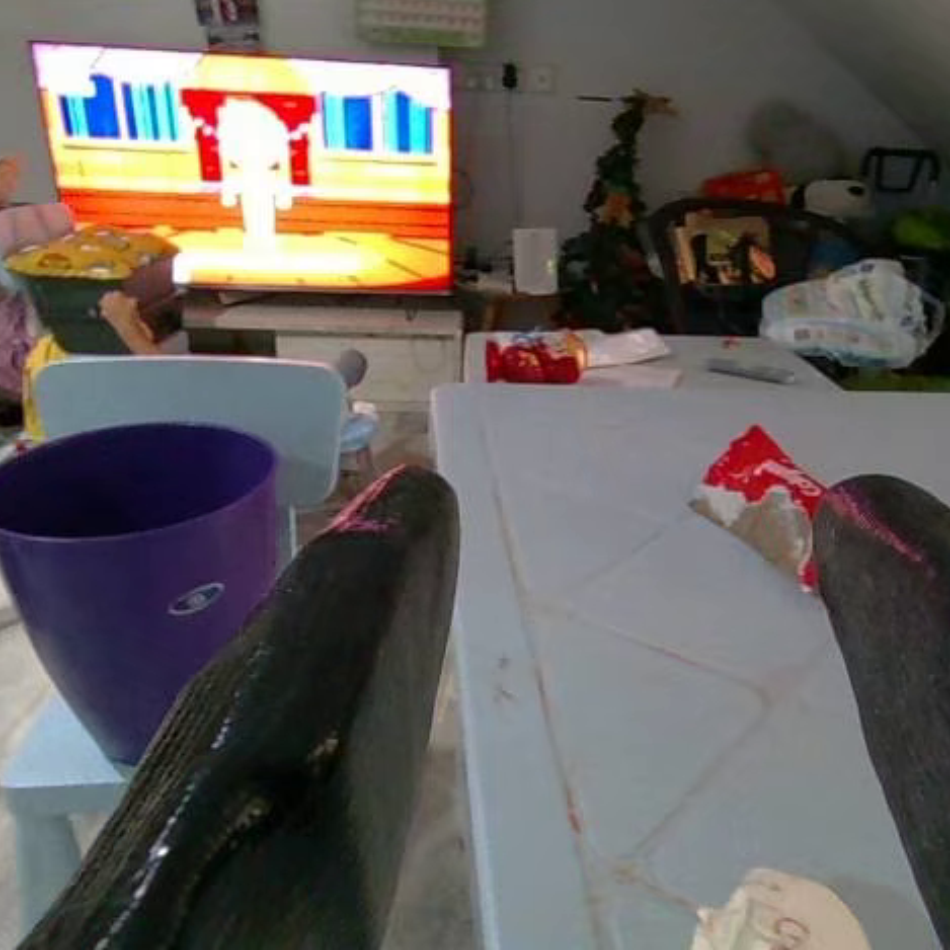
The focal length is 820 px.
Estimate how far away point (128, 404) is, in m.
0.99
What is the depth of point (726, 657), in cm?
34.8
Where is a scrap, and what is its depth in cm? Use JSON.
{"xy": [778, 922], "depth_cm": 21.4}
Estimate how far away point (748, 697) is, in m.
0.32
